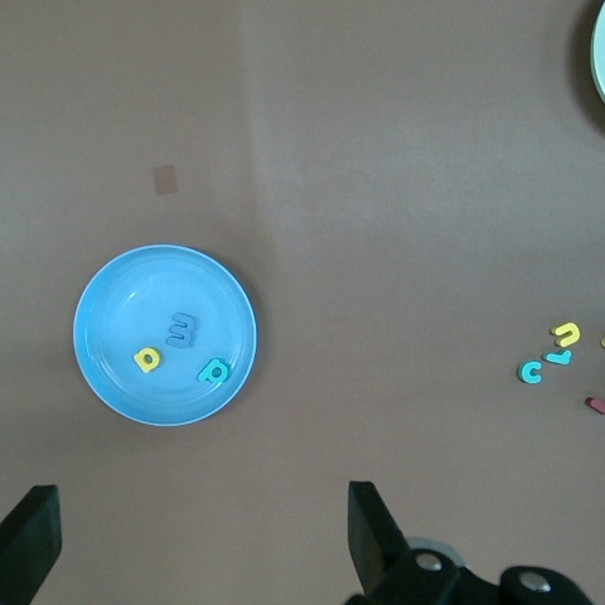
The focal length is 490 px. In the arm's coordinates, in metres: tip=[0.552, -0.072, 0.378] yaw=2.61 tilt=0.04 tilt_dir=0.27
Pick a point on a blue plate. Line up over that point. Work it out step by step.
Blue plate: at (167, 299)
Spot straight below the gripper: (238, 324)
Offset right in the image ≈ -0.078 m
Offset up in the image ≈ 0.028 m
Image right, in the arm's axes = (cos(yaw), sin(yaw)) = (cos(2.61), sin(2.61)) = (-0.862, 0.507)
Image up, in the arm's axes = (-sin(yaw), cos(yaw)) = (-0.507, -0.862)
Move = offset right × image right + offset up × image up = -0.078 × (-0.862, 0.507) + 0.028 × (-0.507, -0.862) = (0.053, -0.064) m
Target = tip + move = (0.552, -0.072) + (0.053, -0.064) = (0.605, -0.136) m
Length of the move = √(0.053² + (-0.064)²) = 0.083 m
Lined up already (within 0.02 m)? 0.083 ≥ 0.02, so no
